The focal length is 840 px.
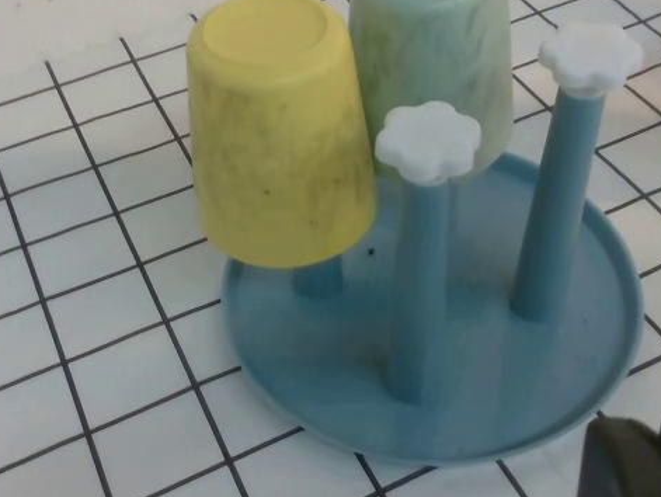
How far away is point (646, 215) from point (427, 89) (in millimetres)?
159

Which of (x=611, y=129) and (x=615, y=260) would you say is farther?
(x=611, y=129)

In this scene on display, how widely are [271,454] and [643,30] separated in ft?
1.18

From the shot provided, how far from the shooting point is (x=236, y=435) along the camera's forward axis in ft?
1.18

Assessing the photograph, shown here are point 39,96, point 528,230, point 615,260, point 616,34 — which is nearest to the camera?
point 616,34

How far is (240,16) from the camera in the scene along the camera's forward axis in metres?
0.31

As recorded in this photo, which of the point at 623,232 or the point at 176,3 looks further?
the point at 176,3

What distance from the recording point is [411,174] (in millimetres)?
267

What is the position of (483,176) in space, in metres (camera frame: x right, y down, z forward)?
(0.081, -0.038, 0.453)

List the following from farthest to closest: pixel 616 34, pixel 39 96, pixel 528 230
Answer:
1. pixel 39 96
2. pixel 528 230
3. pixel 616 34

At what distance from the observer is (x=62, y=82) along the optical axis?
1.752 feet

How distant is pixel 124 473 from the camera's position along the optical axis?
0.35 meters

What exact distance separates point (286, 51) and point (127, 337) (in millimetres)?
172

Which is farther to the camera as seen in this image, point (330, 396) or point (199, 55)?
point (330, 396)

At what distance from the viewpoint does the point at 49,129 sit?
0.50 m

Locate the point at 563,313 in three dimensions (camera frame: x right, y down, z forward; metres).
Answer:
(0.106, 0.030, 0.390)

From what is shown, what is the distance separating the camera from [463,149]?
26.7 cm

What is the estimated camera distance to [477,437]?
352 millimetres

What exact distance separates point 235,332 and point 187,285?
43mm

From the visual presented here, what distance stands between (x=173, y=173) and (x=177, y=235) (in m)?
0.05

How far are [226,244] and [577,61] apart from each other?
0.15 m

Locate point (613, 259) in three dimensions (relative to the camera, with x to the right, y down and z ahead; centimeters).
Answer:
(13.4, 0.5, 40.6)

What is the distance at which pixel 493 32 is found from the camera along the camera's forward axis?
33.2cm
